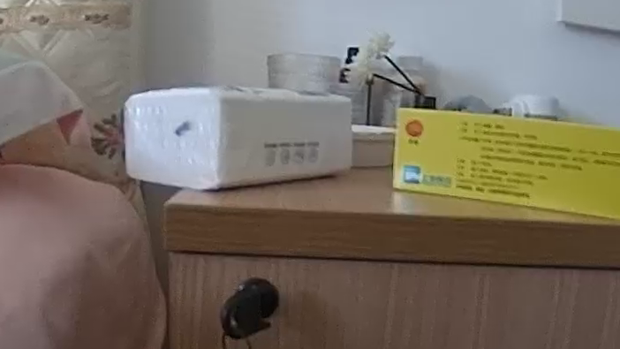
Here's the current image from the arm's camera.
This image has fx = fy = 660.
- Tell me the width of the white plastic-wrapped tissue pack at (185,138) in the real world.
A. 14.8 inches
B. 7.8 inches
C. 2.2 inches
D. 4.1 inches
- C
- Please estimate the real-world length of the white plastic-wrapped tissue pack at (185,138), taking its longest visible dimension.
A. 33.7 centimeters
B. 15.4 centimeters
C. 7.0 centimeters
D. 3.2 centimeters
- B
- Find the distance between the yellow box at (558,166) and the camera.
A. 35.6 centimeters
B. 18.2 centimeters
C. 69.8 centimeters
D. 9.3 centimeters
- A
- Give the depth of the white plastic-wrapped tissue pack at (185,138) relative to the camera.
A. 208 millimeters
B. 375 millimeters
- B
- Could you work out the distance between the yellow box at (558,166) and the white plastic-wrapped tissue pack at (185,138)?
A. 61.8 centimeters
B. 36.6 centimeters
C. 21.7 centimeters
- C
